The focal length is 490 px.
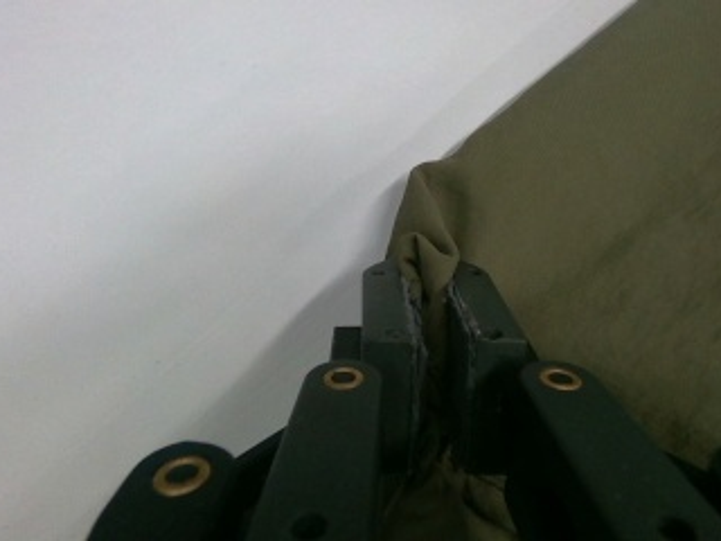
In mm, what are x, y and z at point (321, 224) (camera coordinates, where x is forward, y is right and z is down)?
(128, -10, -12)

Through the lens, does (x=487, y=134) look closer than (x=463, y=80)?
Yes

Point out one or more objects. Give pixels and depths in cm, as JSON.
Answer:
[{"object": "cloth", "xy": [433, 289], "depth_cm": 9.1}, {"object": "garment", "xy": [690, 204], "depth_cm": 12.3}]

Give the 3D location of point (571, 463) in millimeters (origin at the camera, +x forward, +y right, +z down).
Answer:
(52, 23, 21)

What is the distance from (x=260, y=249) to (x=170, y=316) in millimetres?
26

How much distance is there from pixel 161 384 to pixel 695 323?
4.65 inches

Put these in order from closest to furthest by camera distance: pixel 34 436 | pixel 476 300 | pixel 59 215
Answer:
pixel 476 300 < pixel 34 436 < pixel 59 215

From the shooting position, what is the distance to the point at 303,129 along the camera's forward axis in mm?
141

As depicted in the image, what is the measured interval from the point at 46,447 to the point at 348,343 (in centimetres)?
6.9

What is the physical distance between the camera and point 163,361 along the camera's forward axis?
0.111 m

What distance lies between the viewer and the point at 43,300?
11.5 cm

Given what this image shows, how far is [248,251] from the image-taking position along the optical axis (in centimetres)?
12.4

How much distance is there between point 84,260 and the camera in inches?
4.74

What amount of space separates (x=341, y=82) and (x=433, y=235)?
7.5 centimetres

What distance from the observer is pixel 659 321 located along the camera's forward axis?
0.104 meters

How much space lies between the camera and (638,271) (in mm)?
109

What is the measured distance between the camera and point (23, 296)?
115mm

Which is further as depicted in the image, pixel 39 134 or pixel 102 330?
pixel 39 134
